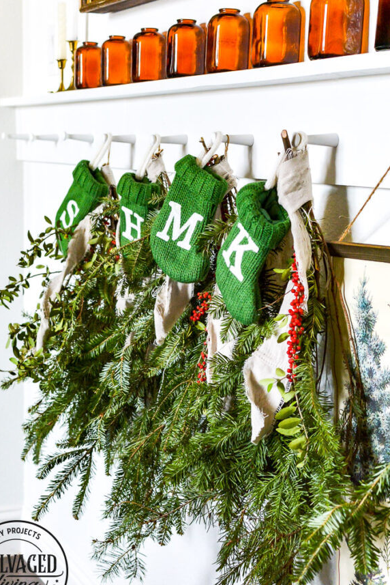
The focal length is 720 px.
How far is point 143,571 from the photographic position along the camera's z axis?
1.42 m

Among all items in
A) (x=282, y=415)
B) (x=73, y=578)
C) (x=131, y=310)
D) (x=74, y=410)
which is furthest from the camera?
(x=73, y=578)

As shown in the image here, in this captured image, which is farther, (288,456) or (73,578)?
(73,578)

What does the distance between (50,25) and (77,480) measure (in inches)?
44.3

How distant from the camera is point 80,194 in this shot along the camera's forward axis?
4.45 ft

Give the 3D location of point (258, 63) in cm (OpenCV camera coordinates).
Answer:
(9, -32, 99)

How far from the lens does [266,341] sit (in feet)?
2.85

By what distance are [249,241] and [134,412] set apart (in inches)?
21.0

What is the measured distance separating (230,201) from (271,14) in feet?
0.84

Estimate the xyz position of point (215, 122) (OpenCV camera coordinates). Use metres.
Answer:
(0.03, -0.27, 1.15)

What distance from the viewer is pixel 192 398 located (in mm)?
1036

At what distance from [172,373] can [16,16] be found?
133cm

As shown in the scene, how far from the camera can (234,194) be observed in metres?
1.03

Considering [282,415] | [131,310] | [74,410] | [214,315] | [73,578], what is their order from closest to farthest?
[282,415] < [214,315] < [131,310] < [74,410] < [73,578]

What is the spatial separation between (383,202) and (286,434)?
299 mm

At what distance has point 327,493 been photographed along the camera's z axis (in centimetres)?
76

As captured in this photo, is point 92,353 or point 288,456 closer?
point 288,456

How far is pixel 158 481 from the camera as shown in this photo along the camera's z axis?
117 cm

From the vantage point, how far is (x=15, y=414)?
7.12ft

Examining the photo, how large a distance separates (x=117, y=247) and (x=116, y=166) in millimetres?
347

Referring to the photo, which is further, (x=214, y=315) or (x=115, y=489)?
(x=115, y=489)

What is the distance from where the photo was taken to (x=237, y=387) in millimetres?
940

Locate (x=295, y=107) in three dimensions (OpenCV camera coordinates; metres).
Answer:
(0.14, -0.25, 0.98)
